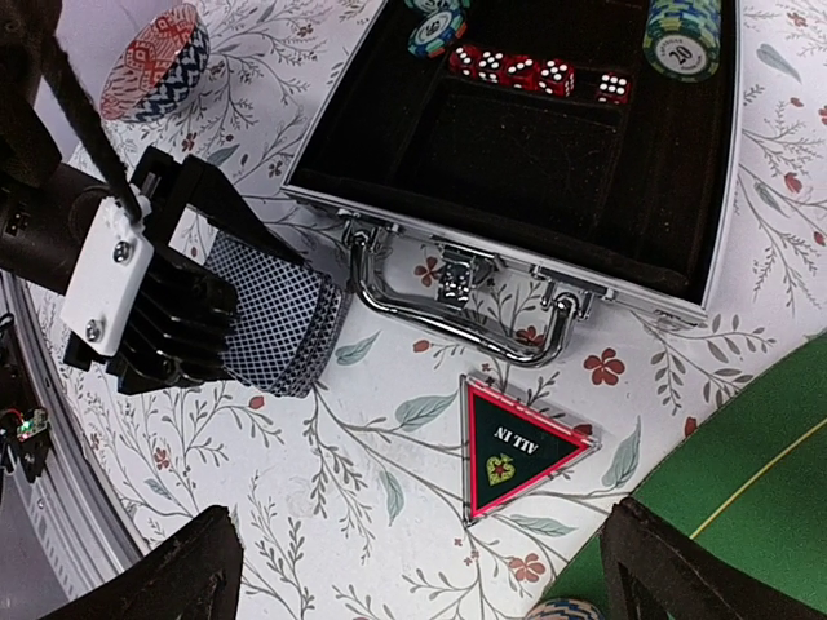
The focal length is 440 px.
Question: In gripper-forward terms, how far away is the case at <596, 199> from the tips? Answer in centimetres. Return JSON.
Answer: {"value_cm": 12.6}

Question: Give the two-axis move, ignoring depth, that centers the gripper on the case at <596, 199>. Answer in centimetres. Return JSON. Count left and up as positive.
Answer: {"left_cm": -8.1, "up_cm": 5.3}

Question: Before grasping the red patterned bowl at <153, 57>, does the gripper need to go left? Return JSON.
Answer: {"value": true}

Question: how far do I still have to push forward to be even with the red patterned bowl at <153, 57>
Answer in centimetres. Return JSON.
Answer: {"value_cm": 31.9}

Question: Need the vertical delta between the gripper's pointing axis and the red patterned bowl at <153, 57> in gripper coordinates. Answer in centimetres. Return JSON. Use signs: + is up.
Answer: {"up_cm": 16.3}

